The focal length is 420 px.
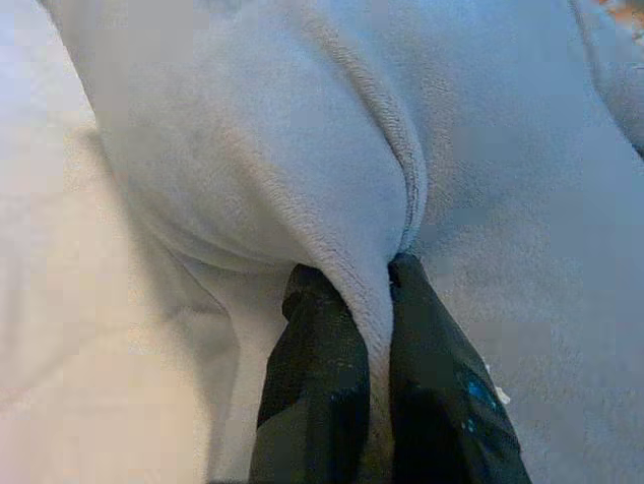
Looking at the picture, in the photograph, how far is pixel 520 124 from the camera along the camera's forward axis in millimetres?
103

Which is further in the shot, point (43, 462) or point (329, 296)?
point (43, 462)

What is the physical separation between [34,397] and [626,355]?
233mm

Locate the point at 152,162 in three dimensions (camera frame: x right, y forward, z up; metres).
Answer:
(-0.041, 0.100, 0.019)

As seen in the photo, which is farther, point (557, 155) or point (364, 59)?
point (557, 155)

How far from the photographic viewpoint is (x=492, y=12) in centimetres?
10.1

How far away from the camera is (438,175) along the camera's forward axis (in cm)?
9.4

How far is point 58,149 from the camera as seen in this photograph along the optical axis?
0.952 feet

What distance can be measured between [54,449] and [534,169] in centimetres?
22.1

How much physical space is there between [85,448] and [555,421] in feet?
0.63

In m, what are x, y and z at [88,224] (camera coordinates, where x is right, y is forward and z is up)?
(-0.146, 0.260, 0.011)

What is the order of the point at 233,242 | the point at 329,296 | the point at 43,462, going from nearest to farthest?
1. the point at 329,296
2. the point at 233,242
3. the point at 43,462

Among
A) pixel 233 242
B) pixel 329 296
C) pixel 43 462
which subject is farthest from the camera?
pixel 43 462

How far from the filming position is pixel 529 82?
0.10m

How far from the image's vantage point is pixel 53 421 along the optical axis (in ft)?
0.62

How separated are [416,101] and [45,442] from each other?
21.0 cm

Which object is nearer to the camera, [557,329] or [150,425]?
[557,329]

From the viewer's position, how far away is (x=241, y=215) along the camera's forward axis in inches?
3.14

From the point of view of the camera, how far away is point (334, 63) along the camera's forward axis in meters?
0.08

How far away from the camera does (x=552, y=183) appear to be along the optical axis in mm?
108

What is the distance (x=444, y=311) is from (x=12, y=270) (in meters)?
0.25

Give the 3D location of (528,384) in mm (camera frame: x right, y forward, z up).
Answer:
(46, 90, -32)
